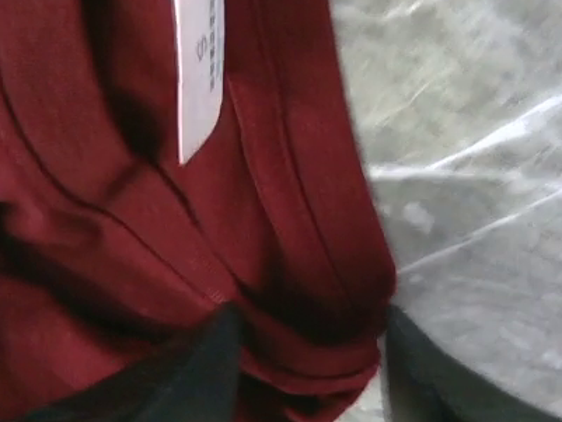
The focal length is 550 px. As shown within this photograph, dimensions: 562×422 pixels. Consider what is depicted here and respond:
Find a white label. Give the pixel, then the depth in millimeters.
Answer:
[198,34], 100 millimeters

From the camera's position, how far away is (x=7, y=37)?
118 mm

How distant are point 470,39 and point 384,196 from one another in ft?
0.131

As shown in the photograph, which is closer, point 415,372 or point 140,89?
point 415,372

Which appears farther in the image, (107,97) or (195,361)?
(107,97)

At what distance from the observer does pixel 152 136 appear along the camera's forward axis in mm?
130

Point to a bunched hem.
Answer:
[303, 363]

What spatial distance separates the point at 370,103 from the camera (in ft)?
0.393

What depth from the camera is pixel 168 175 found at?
5.28 inches

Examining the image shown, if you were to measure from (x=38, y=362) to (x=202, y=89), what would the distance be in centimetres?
8.9

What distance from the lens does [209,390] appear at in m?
0.114

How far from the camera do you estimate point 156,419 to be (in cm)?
8.2

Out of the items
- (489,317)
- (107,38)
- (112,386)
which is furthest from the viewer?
(489,317)

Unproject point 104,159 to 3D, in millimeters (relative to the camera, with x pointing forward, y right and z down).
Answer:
(131, -40, -12)

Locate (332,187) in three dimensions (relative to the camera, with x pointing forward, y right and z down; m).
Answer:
(0.129, 0.012, -0.005)

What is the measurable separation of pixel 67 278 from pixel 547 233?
4.80 inches

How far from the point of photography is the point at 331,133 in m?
0.123

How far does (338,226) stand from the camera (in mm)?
133

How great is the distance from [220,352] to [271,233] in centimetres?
3.1
